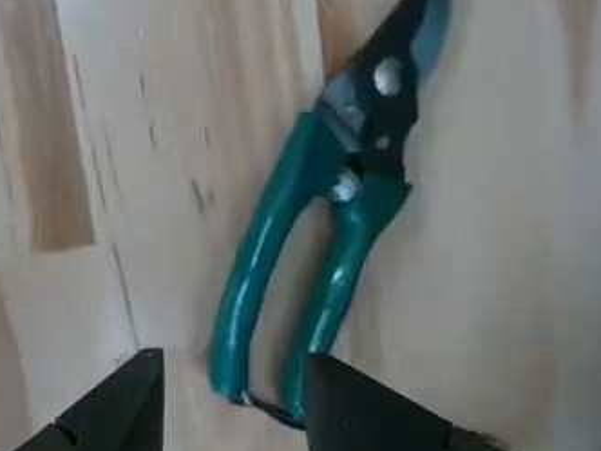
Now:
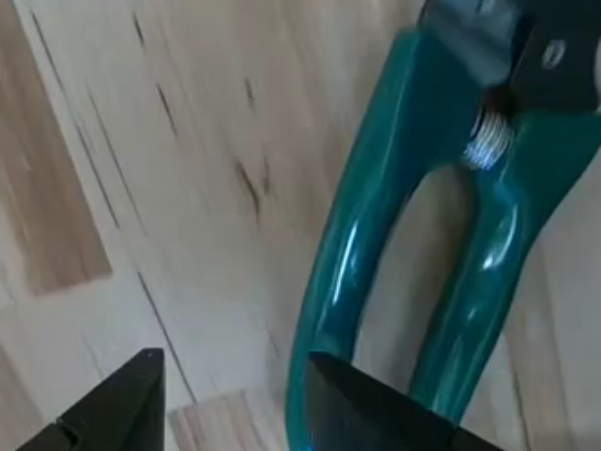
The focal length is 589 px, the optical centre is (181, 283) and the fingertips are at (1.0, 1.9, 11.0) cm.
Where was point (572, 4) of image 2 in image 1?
[393, 117]
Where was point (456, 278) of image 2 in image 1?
[324, 269]
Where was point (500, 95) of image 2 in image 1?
[354, 159]
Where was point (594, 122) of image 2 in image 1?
[402, 187]
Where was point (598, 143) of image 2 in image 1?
[402, 200]
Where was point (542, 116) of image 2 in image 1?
[374, 178]
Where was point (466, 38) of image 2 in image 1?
[338, 124]
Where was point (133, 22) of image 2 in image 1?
[139, 76]
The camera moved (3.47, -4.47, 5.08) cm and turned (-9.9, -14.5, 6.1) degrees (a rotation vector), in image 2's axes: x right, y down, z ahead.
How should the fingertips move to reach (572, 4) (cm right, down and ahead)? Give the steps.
In image 1: (393, 117)
Lens distortion: small
Without the rotation = (393, 117) rotated by (9.9, 14.5, -6.1) degrees = (578, -70)
Disparity in y = -70 - 4 = -74 px
Pixels from centre = -70 - 283 = -353 px
Depth = (focal length * move down - pixels from centre * move ahead) / disparity = (589 * (-4.47) - (-353) * 5.08) / (-74) = (-2632.83 - (-1793.24)) / (-74) = -839.59 / (-74) = 11.3 cm
Right of the camera ≈ 7.6 cm
Down from the camera ≈ -5.5 cm
Offset = (right, down, depth) - fingertips = (7.6, -5.5, 11.3) - (1.0, 1.9, 11.0) = (6.6, -7.4, 0.3) cm
Between the fingers? no
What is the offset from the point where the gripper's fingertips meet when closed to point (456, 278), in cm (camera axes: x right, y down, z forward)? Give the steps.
In image 1: (324, 269)
Lens distortion: small
Without the rotation = (324, 269) rotated by (9.9, 14.5, -6.1) degrees = (493, 133)
Disparity in y = 133 - 278 = -145 px
Pixels from centre = 133 - 283 = -150 px
Depth = (focal length * move down - pixels from centre * move ahead) / disparity = (589 * (-4.47) - (-150) * 5.08) / (-145) = (-2632.83 - (-762)) / (-145) = -1870.83 / (-145) = 12.9 cm
Right of the camera = (x - centre x) * depth / focal length = (456 - 181) * 12.9 / 589 = 6.0 cm
Down from the camera = (y - centre y) * depth / focal length = (278 - 283) * 12.9 / 589 = -0.1 cm
Offset = (right, down, depth) - fingertips = (6.0, -0.1, 12.9) - (1.0, 1.9, 11.0) = (5.0, -2.0, 1.9) cm
Between the fingers? no
